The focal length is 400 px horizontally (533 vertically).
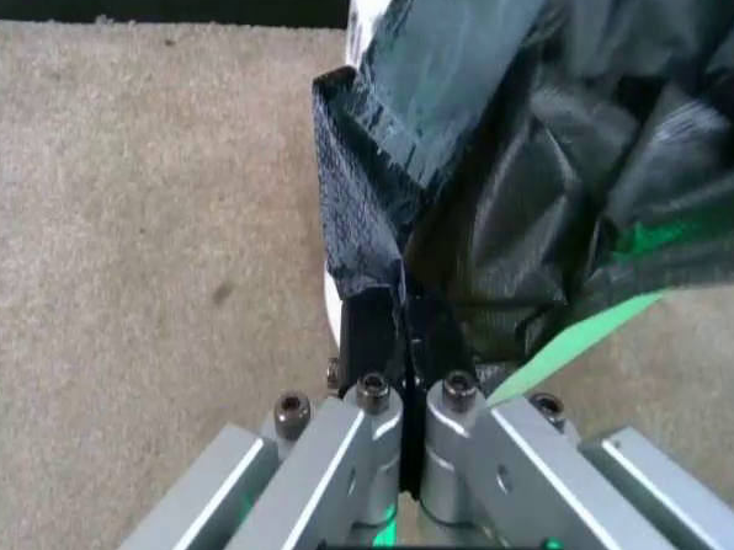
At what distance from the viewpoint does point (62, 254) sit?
0.33 m

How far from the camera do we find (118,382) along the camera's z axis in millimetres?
295

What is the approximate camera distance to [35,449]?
0.858 ft

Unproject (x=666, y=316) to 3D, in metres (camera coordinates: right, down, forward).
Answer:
(0.346, 0.037, 0.470)

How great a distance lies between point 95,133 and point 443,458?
44.6 cm

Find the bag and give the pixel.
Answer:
[505,207]

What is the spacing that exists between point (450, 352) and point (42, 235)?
0.38 m

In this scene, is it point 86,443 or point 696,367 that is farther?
point 696,367

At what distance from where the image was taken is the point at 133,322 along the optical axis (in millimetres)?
318

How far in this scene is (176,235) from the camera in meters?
0.36

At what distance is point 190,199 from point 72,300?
0.400ft

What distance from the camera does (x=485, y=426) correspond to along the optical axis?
80 mm

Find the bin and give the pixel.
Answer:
[331, 308]

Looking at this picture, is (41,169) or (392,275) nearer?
(392,275)

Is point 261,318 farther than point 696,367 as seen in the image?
No

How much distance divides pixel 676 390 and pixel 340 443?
48.1cm

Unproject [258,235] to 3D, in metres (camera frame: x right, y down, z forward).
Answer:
(-0.107, -0.029, 0.388)

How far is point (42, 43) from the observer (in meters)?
0.43

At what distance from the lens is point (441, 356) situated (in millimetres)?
103
